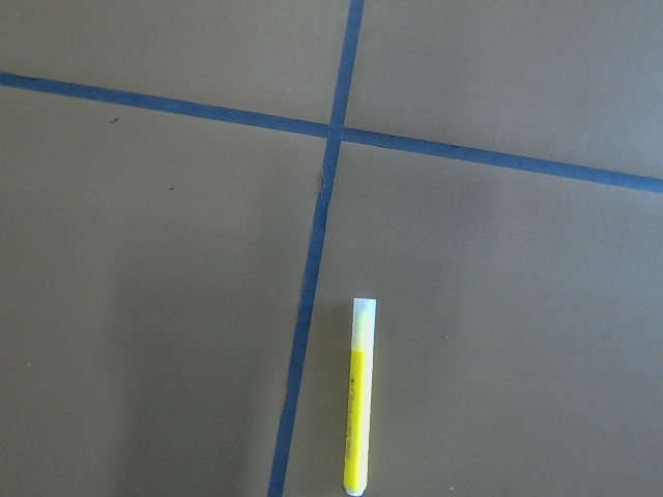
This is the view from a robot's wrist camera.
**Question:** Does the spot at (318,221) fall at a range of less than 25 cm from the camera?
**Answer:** No.

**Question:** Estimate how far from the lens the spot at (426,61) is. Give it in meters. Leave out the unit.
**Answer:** 0.358

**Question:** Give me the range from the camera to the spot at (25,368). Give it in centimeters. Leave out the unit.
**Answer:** 33.6

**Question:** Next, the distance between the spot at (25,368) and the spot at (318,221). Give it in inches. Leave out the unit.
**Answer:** 9.1

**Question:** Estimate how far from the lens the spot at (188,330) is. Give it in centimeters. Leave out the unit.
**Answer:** 34.1

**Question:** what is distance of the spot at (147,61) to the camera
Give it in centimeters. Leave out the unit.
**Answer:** 35.3

